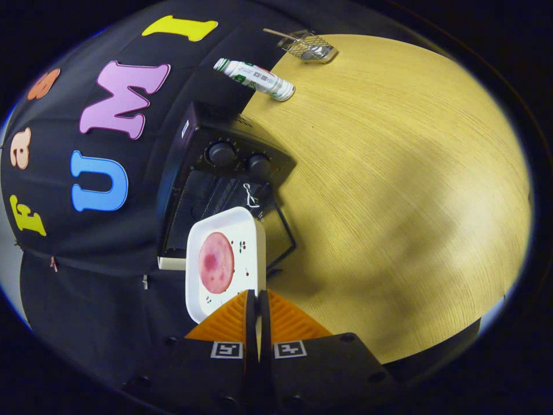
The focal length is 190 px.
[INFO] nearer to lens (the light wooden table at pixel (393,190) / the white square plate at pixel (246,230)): The white square plate
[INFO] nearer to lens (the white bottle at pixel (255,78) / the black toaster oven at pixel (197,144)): The black toaster oven
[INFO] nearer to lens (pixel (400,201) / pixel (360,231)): Pixel (400,201)
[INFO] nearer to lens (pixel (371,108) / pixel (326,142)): Pixel (371,108)
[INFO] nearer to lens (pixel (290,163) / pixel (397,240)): Pixel (397,240)
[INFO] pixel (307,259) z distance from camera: 284 mm
